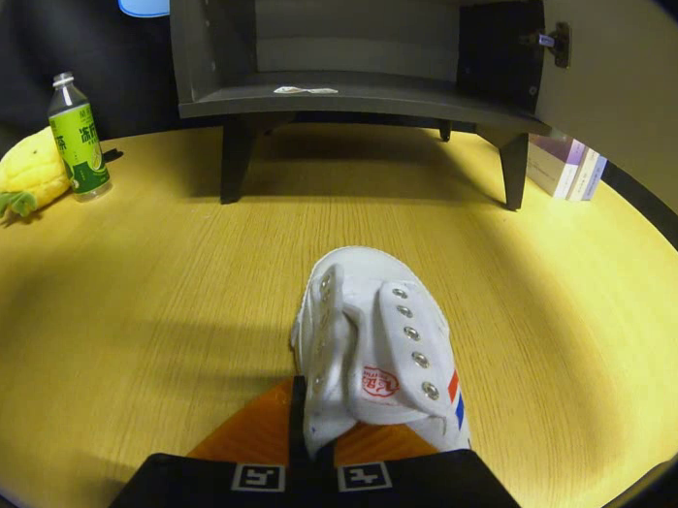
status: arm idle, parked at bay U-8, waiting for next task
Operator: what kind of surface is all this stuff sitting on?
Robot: it's all on a light yellowish surface with a wood grain look.
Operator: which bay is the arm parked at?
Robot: bay U-8
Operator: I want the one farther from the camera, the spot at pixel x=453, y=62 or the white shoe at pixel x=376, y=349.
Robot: the spot at pixel x=453, y=62
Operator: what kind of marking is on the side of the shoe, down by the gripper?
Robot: red and blue stripes
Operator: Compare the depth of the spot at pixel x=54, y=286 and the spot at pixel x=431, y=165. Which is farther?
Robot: the spot at pixel x=431, y=165
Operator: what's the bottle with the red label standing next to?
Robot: the bottle's label is actually green, and it's next to a yellow thing with green leafy bits.
